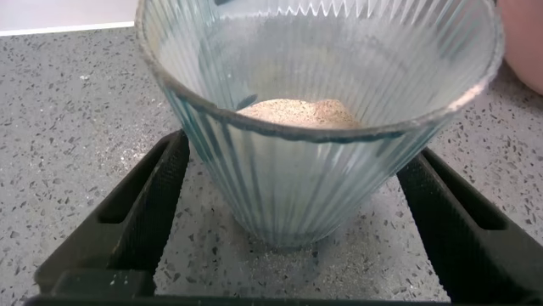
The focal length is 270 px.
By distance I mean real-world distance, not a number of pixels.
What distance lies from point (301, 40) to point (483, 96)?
0.15m

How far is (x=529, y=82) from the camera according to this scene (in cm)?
17.9

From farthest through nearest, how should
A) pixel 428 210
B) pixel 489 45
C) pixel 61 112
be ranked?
pixel 61 112 > pixel 428 210 > pixel 489 45

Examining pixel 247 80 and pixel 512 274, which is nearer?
pixel 512 274

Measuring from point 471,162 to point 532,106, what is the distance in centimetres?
7.3

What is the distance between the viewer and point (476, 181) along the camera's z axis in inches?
6.25

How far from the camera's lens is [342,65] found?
13.2 cm

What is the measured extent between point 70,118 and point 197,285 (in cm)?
14.3

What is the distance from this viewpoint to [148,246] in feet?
0.28

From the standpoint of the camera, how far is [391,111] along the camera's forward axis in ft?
0.36

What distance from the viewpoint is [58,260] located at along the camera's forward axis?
64 mm

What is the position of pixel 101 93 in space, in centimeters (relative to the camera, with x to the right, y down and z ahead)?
(-12.0, -4.3, 19.7)

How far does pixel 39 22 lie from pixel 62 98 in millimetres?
91

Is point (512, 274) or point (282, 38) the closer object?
point (512, 274)

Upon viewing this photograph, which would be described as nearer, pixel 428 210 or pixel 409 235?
pixel 428 210

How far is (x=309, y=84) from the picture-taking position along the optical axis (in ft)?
0.49

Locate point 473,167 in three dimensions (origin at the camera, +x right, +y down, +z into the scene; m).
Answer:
(0.125, 0.009, 0.164)

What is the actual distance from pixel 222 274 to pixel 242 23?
116 mm

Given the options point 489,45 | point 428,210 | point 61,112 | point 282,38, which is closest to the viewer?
point 489,45

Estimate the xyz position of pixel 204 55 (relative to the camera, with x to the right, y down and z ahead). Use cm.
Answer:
(-2.4, -3.7, 10.5)

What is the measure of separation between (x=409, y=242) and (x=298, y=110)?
92 mm

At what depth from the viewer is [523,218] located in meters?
0.15

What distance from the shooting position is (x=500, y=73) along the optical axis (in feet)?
0.67
